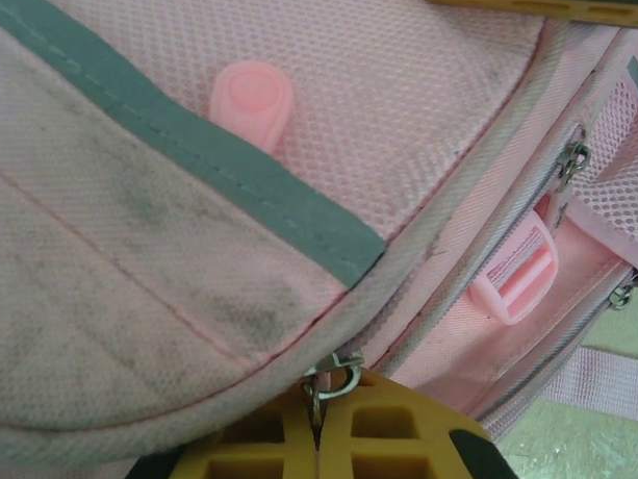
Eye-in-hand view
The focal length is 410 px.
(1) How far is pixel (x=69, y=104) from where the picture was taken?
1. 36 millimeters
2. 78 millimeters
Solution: 2
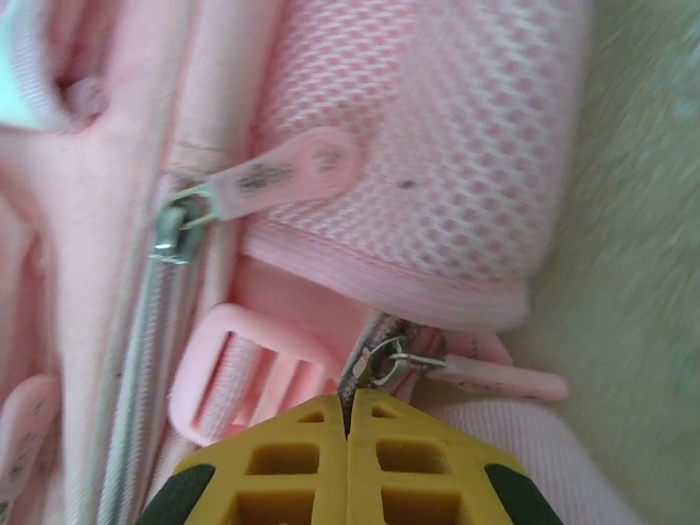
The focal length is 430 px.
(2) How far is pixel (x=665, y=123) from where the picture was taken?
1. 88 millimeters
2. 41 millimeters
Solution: 1
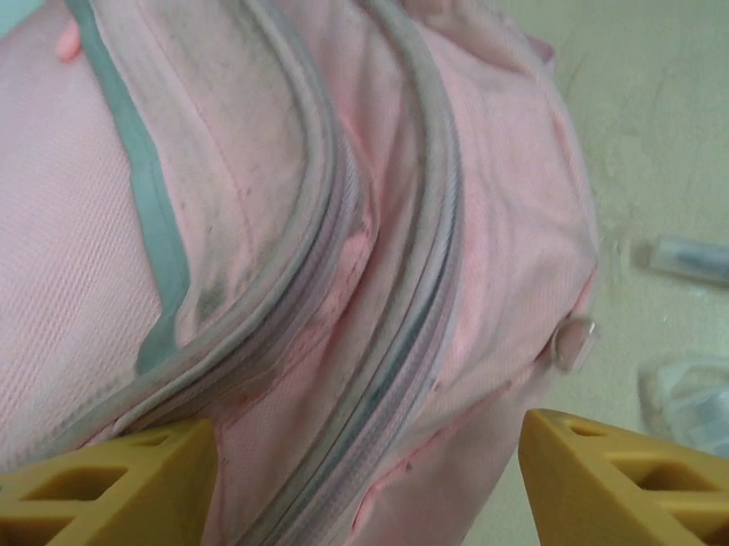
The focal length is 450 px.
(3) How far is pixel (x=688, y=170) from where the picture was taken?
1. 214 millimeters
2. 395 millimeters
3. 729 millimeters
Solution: 1
